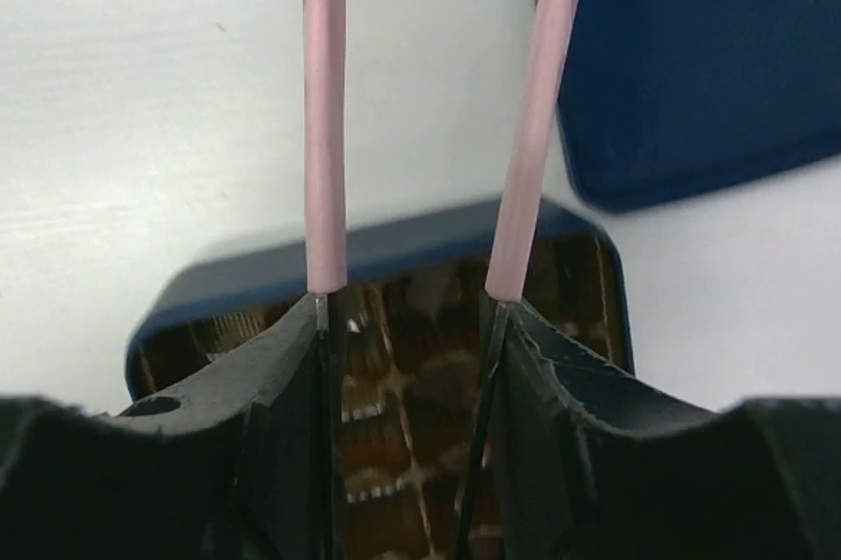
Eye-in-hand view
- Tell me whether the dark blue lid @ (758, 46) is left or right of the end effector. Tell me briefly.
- Relative to the end effector, the dark blue lid @ (758, 46) falls on the right.
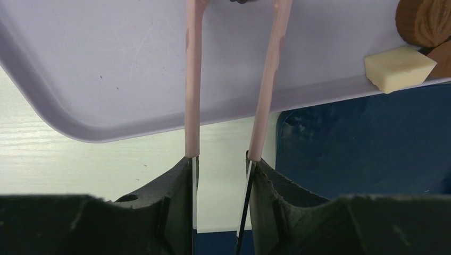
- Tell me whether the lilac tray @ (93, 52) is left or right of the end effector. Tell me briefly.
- Relative to the end effector, the lilac tray @ (93, 52) falls on the left.
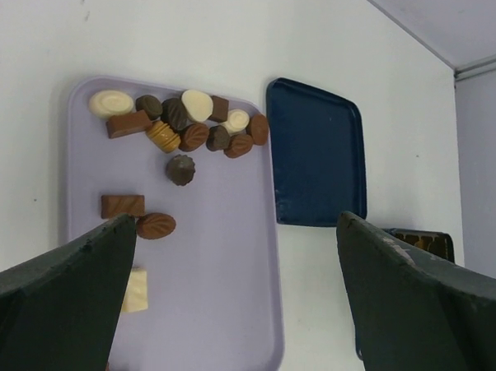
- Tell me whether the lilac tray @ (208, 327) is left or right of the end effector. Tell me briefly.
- Relative to the end effector, the lilac tray @ (208, 327) falls on the left.
